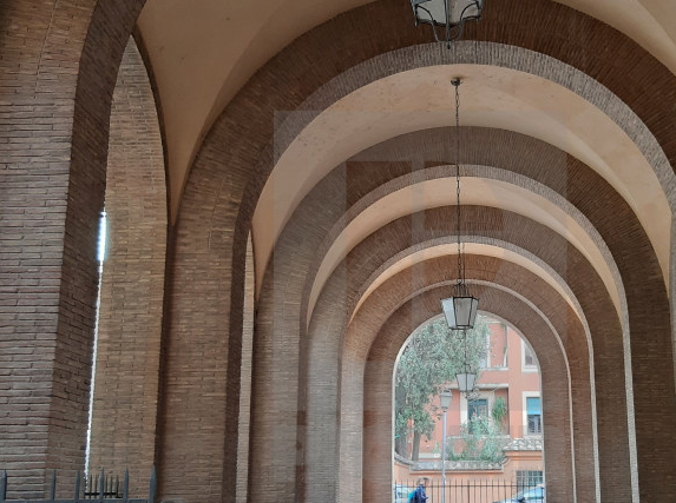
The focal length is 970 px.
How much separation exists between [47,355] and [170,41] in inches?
180

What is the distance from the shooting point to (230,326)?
404 inches

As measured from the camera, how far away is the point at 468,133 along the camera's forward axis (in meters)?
15.7

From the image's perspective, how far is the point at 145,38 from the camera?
9344 mm

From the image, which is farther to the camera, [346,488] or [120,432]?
[346,488]

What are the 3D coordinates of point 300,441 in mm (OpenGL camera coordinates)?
(-583, -3015, -15580)

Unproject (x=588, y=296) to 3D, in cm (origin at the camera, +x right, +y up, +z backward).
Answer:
(488, -87, -1862)

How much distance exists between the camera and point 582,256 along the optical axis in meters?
18.7

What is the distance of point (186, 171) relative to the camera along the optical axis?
1028cm

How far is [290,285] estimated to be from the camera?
14.7m

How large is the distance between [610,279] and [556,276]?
1244 mm

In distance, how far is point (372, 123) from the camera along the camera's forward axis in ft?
48.5

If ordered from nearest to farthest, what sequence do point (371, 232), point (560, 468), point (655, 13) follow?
point (655, 13)
point (371, 232)
point (560, 468)

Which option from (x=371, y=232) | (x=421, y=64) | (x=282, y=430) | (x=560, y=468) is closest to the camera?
(x=421, y=64)

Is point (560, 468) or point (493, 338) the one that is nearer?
point (560, 468)

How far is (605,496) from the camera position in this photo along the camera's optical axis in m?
17.7

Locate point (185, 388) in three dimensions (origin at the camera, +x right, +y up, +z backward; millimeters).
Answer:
(-1539, -1395, -10104)

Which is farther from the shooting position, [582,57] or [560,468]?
[560,468]

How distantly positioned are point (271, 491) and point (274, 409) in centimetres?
117

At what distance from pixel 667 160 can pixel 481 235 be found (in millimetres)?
9122

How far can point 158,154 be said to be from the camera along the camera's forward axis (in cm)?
993

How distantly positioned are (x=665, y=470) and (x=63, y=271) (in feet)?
33.2

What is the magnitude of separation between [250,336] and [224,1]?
584 cm
